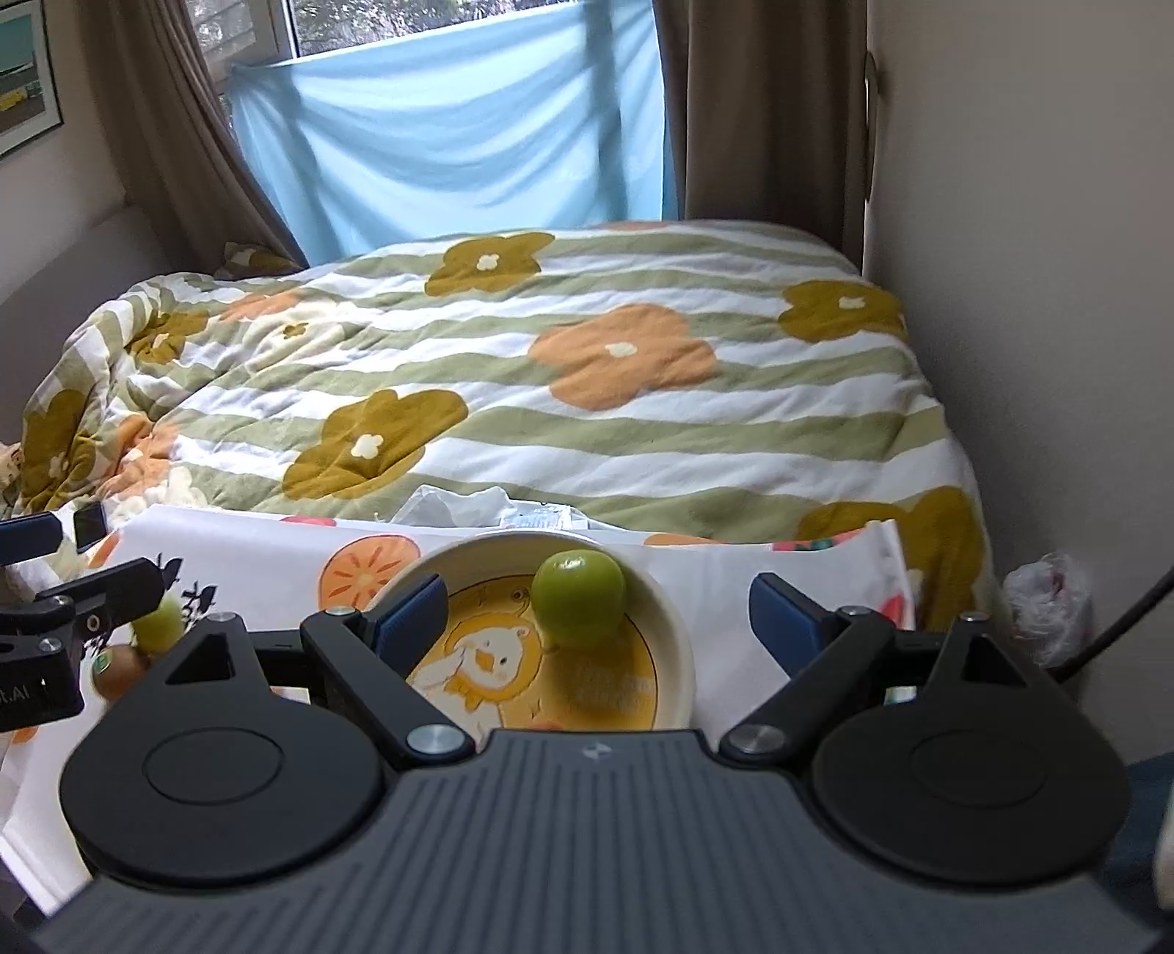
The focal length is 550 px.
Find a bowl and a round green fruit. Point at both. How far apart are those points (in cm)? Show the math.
Bowl: at (495, 671), depth ≈ 29.6 cm
Round green fruit: at (580, 588), depth ≈ 28.4 cm
Difference across the image ≈ 7.4 cm
Depth difference = 29.6 - 28.4 = 1.2 cm
Total distance = sqrt(difference across the image^2 + depth difference^2) = sqrt(7.4^2 + 1.2^2) = 7.5 cm
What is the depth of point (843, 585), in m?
0.305
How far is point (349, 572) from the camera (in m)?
0.362
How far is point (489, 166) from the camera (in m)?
1.349
